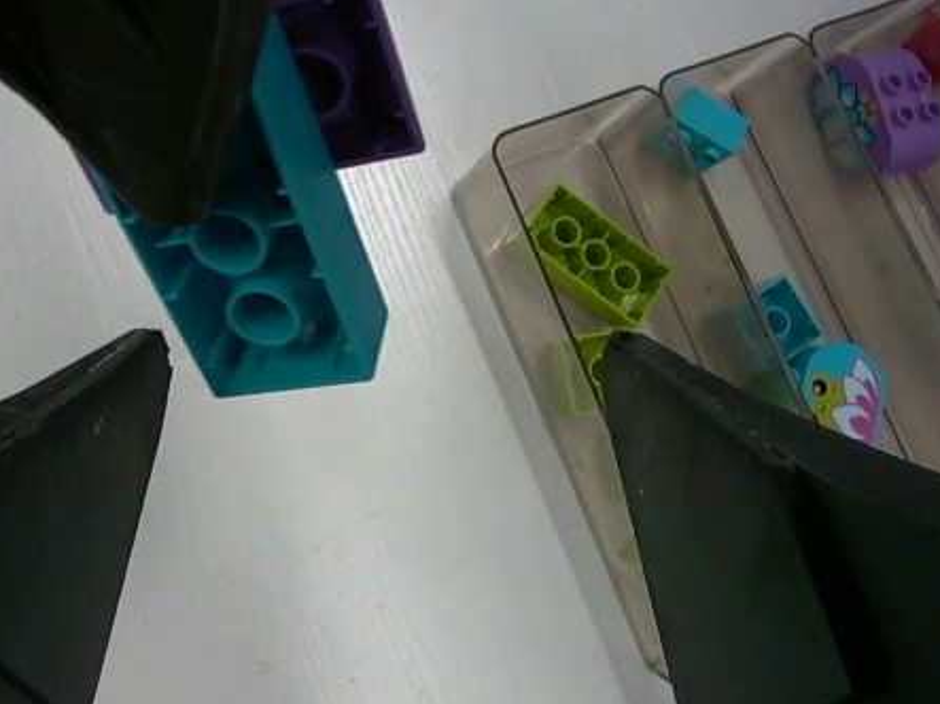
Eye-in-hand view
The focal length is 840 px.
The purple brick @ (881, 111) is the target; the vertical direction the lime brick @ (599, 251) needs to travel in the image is up.
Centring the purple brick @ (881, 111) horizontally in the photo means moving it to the left.
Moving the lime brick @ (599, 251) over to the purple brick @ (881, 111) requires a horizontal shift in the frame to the right.
